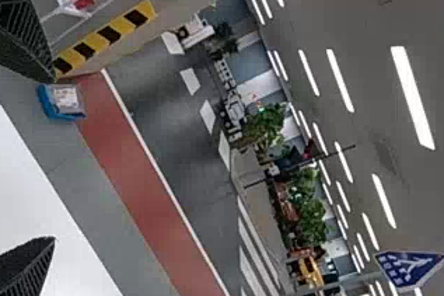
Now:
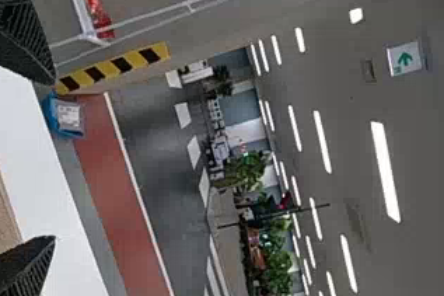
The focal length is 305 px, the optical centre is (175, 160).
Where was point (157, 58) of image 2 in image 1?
[144, 18]
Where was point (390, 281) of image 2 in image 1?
[430, 211]
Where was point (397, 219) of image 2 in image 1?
[430, 146]
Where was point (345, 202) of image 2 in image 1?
[372, 139]
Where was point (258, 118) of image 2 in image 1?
[269, 70]
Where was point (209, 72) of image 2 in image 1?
[210, 31]
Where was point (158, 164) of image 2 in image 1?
[172, 134]
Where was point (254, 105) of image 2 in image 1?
[263, 58]
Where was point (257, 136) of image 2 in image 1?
[271, 89]
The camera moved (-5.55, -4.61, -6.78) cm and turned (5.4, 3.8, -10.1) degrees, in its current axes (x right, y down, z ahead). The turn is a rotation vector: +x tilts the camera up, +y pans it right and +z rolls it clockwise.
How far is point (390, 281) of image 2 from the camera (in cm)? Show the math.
Match in image 1: (430, 211)
Lens distortion: small
Without the rotation = (430, 211) rotated by (-5.4, -3.8, 10.1) degrees = (389, 279)
Disparity in y = 279 - 281 = -2 px, too small to triangulate
Depth by eye ~ 444.4 cm
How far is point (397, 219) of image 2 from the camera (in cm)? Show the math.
Match in image 1: (430, 146)
Lens distortion: small
Without the rotation = (430, 146) rotated by (-5.4, -3.8, 10.1) degrees = (395, 216)
Disparity in y = 216 - 219 = -3 px, too small to triangulate
Depth by eye ~ 363.9 cm
